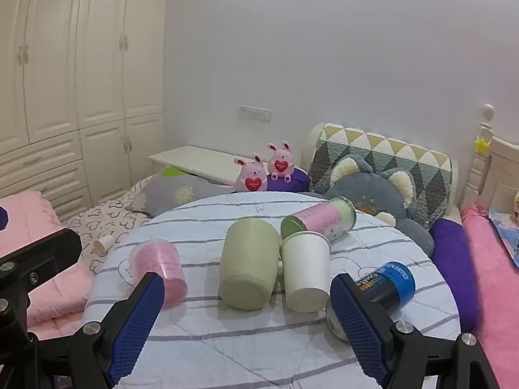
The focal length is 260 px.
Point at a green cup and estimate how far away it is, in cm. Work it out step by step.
Location: (251, 248)
Endpoints: (221, 259), (277, 268)
Span in pixels = sqrt((277 - 221)^2 + (268 - 259)^2) = 57 px
Physical span: about 6.8 cm
Depth = focal length * physical span / span in pixels = 260 * 6.8 / 57 = 31.0 cm
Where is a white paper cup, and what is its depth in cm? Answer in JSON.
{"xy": [307, 250], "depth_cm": 30.4}
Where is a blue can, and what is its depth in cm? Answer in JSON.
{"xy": [389, 285], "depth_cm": 24.4}
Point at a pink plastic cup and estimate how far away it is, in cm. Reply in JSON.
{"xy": [152, 256], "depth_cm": 28.5}
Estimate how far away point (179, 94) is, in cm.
177.2
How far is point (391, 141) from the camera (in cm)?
99.3
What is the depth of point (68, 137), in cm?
138.8
